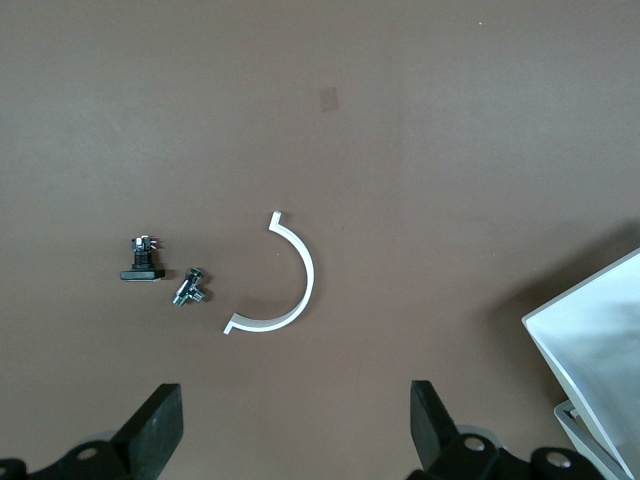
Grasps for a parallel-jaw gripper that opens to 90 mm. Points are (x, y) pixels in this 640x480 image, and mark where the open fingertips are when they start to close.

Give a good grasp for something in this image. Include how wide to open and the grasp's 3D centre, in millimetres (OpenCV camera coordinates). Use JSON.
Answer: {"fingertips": [[122, 260], [170, 267]], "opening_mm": 72, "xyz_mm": [-256, 29, 560]}

